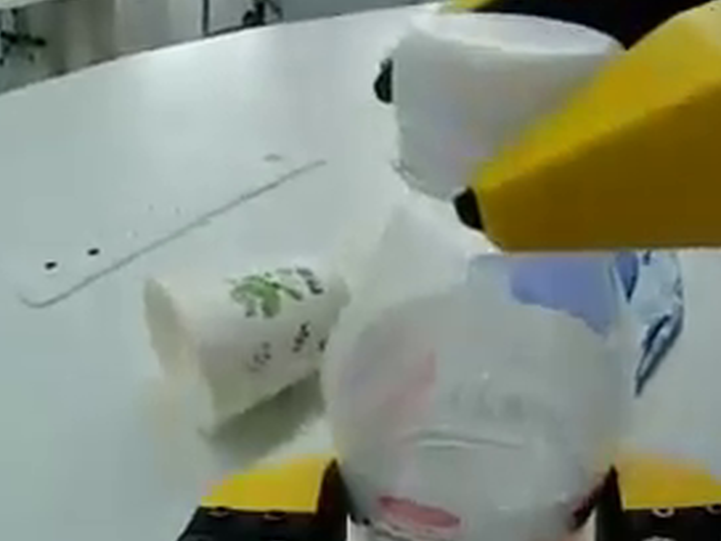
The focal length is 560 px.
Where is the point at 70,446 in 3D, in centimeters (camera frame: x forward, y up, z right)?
(22.5, -8.3, -13.7)

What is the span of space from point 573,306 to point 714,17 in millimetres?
47

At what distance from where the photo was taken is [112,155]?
508 mm

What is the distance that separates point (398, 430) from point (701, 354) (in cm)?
25.8

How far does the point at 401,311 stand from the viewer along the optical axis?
0.087m

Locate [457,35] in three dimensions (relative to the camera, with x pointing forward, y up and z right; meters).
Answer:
(0.062, 0.028, 0.011)

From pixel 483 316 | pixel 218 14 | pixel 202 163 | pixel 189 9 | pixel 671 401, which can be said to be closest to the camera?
pixel 483 316

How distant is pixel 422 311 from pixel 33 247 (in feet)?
1.240

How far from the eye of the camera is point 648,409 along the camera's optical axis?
0.242 m

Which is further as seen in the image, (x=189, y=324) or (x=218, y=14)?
(x=218, y=14)

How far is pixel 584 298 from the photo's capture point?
8.0 cm

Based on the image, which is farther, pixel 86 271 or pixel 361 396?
pixel 86 271

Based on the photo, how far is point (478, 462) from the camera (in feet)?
0.288

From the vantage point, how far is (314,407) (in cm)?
25.5

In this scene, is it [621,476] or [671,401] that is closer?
[621,476]

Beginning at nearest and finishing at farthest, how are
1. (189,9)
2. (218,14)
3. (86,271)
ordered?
(86,271) < (218,14) < (189,9)

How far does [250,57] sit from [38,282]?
2.128 ft

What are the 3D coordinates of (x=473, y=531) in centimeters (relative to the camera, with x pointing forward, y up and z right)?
(9.3, -4.8, 1.8)

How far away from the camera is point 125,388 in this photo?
0.259m

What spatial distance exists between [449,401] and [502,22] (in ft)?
0.190

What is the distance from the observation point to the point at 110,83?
74.4 centimetres

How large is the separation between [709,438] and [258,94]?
625 millimetres

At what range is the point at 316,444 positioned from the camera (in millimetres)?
236
